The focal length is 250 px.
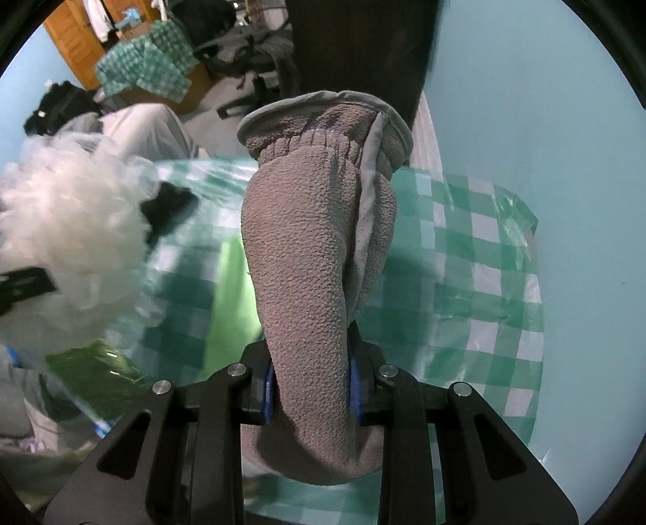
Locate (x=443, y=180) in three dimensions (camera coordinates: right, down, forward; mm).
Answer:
(166, -103, 273)

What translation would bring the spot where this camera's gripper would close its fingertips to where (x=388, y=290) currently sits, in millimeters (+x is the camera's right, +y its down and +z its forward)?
(74, -8, 111)

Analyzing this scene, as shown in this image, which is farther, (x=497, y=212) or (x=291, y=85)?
(x=291, y=85)

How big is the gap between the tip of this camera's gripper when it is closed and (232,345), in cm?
12.5

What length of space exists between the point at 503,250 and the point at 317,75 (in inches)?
37.27

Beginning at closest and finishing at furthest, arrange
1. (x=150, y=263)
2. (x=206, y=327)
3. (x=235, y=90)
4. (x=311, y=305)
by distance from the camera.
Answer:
(x=311, y=305) → (x=206, y=327) → (x=150, y=263) → (x=235, y=90)

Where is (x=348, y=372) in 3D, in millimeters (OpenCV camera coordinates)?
(13, 40, 82)

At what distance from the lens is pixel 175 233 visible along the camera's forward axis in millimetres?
289

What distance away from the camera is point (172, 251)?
0.925 ft

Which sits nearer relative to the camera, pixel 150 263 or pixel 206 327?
pixel 206 327

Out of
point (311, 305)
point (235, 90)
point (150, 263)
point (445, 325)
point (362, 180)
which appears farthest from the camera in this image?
point (235, 90)

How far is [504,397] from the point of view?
183mm

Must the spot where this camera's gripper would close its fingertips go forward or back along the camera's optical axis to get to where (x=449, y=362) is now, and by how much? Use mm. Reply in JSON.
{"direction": "forward", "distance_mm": 78}

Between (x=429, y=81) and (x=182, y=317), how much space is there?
3.226 ft

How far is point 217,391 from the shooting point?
6.5 centimetres

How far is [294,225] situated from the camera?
90 mm

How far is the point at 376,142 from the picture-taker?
10.8 centimetres

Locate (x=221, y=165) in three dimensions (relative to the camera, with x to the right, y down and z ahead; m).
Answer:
(-0.128, -0.135, 0.314)

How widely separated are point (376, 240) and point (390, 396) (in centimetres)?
6.5

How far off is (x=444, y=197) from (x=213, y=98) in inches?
78.84

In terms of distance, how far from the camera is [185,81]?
117.4 cm

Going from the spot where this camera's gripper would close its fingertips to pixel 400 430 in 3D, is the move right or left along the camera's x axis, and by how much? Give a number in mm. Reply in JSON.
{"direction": "right", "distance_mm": 21}

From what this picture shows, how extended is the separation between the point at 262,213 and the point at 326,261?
3.3 centimetres

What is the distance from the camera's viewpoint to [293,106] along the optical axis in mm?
102

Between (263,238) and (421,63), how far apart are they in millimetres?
998

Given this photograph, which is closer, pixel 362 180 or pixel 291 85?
pixel 362 180

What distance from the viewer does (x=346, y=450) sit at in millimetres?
72
